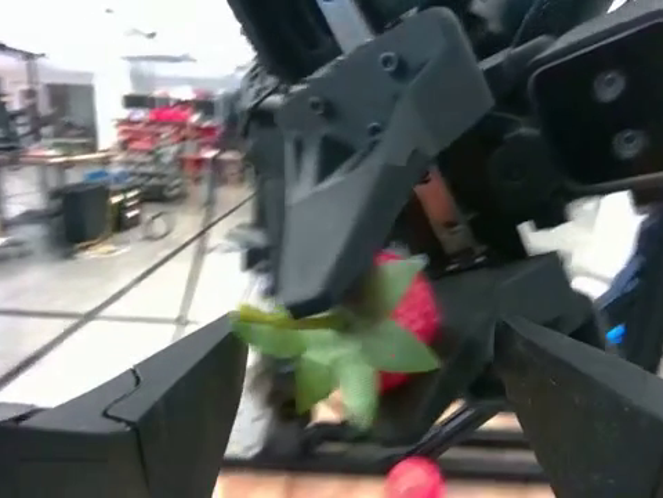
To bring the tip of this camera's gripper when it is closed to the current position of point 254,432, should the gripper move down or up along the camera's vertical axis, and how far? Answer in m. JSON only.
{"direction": "down", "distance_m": 0.191}

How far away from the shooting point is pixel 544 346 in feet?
0.283

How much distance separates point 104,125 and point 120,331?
3.241 meters

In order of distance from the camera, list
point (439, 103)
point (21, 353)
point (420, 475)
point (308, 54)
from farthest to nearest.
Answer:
point (21, 353), point (420, 475), point (308, 54), point (439, 103)

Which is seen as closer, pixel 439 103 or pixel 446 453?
pixel 439 103

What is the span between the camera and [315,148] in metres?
0.137

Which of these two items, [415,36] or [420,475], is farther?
[420,475]

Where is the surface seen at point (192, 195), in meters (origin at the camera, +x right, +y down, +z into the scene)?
(-1.739, -0.666, 5.613)

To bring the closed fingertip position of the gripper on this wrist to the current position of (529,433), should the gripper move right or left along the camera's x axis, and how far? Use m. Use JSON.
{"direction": "right", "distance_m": 0.031}

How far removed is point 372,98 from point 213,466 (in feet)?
0.336

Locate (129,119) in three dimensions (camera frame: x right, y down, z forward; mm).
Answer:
(-2286, -1459, 5047)

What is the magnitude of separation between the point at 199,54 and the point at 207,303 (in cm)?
323.2

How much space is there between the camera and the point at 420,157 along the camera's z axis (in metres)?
0.120

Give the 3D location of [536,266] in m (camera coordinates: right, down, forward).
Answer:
(0.067, 0.006, 0.145)

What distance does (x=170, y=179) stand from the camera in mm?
5303

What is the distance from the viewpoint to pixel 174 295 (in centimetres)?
331.8

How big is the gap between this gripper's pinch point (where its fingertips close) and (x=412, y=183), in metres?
0.040

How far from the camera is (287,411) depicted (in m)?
0.495

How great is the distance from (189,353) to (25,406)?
62.6 cm

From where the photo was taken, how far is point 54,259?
392.6cm

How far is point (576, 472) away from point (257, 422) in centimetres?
48.2

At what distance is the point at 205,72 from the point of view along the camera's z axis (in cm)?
512.2

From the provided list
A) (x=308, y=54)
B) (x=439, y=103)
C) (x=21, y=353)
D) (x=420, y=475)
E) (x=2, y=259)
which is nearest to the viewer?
(x=439, y=103)

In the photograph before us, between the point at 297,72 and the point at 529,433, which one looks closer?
the point at 529,433

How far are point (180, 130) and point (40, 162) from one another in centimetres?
159.4

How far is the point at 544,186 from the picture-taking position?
14.9 cm

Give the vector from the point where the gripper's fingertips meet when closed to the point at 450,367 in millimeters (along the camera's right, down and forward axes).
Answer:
(21, 11, 9)
